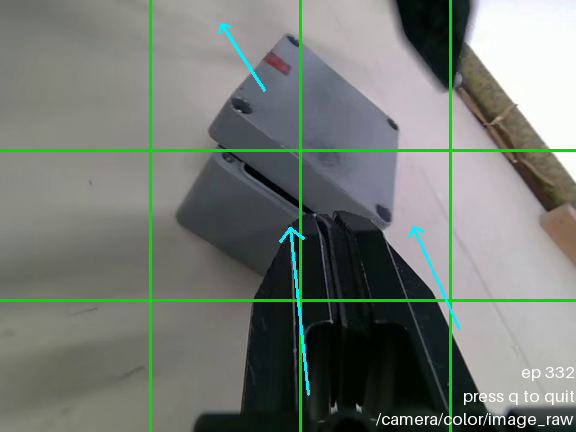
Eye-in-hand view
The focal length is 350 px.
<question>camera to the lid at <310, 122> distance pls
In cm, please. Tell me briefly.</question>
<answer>Approximately 12.9 centimeters.</answer>
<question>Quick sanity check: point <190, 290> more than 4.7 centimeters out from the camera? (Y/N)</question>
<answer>Y</answer>
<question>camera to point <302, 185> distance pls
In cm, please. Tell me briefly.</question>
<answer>Looks like 11.9 centimeters.</answer>
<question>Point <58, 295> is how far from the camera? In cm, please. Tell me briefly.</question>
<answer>Somewhere near 9.0 centimeters.</answer>
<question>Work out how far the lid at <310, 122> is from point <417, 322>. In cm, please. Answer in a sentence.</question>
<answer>My estimate is 8.7 centimeters.</answer>
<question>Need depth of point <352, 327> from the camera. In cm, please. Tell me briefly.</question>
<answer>6.1 centimeters, roughly.</answer>
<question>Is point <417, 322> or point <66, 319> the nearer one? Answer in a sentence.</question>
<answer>Point <417, 322> is closer to the camera.</answer>
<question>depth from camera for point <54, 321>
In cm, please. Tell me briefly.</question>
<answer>Somewhere near 8.6 centimeters.</answer>
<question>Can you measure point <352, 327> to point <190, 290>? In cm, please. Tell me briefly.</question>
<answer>approx 6.8 centimeters</answer>
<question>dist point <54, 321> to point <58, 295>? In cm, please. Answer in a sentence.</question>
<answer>The distance is about 0.7 centimeters.</answer>
